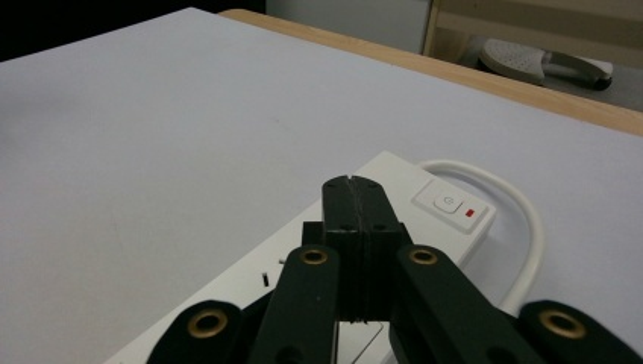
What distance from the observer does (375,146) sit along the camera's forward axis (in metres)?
0.281

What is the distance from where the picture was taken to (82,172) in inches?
10.26

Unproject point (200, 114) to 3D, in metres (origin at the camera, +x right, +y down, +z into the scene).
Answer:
(-0.117, -0.066, 0.322)

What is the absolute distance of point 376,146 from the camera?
0.920ft

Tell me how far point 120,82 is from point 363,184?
0.382 meters

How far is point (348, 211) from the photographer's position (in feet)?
0.278

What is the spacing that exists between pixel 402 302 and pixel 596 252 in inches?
7.95

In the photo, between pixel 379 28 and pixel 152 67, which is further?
pixel 379 28

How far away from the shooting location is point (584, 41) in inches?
44.43

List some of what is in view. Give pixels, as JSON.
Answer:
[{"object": "strip", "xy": [395, 205]}, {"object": "cable", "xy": [537, 229]}]

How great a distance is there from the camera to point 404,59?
0.442m

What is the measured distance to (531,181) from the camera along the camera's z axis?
24.8 cm

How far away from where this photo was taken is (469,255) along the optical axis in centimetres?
18.4

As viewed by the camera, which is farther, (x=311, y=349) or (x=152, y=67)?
(x=152, y=67)

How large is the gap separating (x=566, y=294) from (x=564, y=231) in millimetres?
50

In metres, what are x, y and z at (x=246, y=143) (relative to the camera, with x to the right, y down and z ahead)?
(-0.065, -0.033, 0.286)

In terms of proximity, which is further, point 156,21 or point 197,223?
point 156,21
